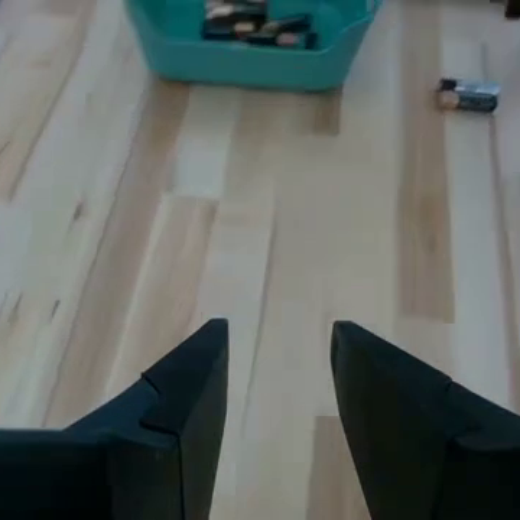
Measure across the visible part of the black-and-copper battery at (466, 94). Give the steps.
Actual size ≈ 5.2 cm
Edge pixels: (436, 92), (497, 97)
Size in the image = sqrt((497 - 436)^2 + (97 - 92)^2) = 61 px
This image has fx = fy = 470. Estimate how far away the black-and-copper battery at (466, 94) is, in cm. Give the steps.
Depth = focal length * actual size / size in the image = 470 * 5.2 / 61 = 40.1 cm
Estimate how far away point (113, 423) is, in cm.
6.1
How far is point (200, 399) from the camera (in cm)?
6.9
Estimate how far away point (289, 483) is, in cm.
27.1
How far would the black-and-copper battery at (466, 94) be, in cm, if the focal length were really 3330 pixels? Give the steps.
Depth = focal length * actual size / size in the image = 3330 * 5.2 / 61 = 283.9 cm
